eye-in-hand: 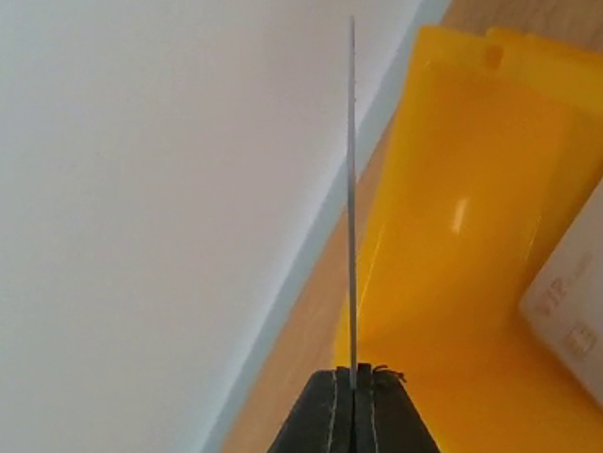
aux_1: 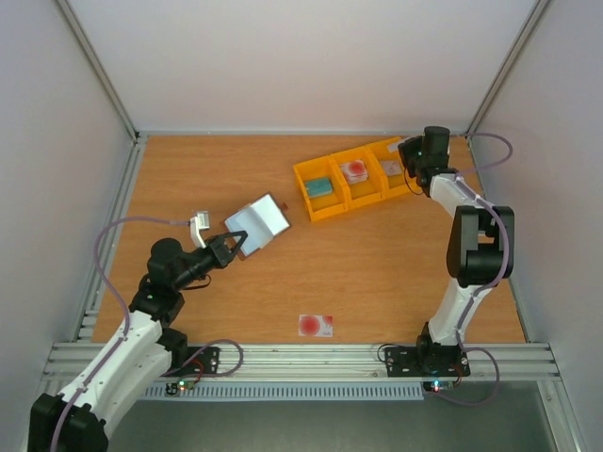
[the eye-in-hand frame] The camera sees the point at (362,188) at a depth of 35.9cm.
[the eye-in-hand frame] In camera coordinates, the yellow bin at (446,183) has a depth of 20.5cm.
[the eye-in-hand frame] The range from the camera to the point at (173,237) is 36.9cm.
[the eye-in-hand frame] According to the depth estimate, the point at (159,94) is 30.2cm from the camera.
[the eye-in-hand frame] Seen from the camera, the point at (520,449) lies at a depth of 19.1cm.
